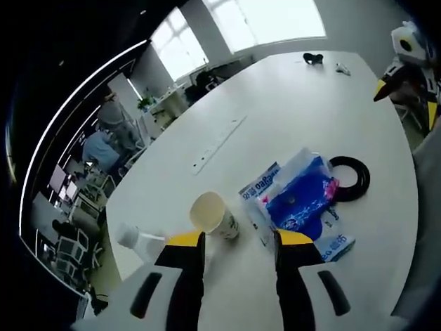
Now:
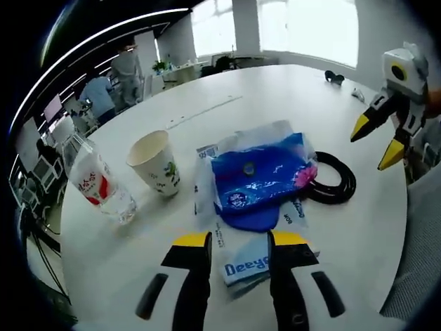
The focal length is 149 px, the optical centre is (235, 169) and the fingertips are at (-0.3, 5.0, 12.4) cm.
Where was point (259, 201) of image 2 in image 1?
[306, 220]
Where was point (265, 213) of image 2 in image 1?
[311, 226]
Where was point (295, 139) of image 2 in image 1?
[317, 162]
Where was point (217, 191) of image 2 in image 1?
[275, 225]
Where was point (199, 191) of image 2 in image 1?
[259, 228]
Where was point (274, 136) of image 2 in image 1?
[301, 164]
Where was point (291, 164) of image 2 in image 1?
[319, 182]
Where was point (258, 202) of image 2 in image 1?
[305, 221]
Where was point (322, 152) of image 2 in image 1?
[335, 157]
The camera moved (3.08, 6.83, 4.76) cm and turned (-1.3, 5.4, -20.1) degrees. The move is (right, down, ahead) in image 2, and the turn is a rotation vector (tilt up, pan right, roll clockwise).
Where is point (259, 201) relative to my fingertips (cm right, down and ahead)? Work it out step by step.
Match in image 1: (306, 220)
Lens distortion: too large to triangulate
Depth ~ 16.6 cm
Right of the camera = (x - centre x) * depth / focal length = (259 - 235) * 16.6 / 149 = 2.7 cm
Down from the camera = (y - centre y) * depth / focal length = (201 - 169) * 16.6 / 149 = 3.6 cm
Offset = (right, down, depth) - fingertips = (2.7, 3.6, 16.6) - (-0.3, 5.0, 12.4) = (3.0, -1.4, 4.2) cm
If I closed now, would that point be between the fingertips? no
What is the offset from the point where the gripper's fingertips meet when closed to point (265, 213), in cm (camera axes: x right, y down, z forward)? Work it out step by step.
Match in image 1: (311, 226)
Lens distortion: too large to triangulate
Depth ~ 16.5 cm
Right of the camera ~ 3.4 cm
Down from the camera ~ 5.1 cm
Offset = (right, down, depth) - fingertips = (3.4, 5.1, 16.5) - (-0.3, 5.0, 12.4) = (3.7, 0.1, 4.1) cm
If I closed now, would that point be between the fingertips? no
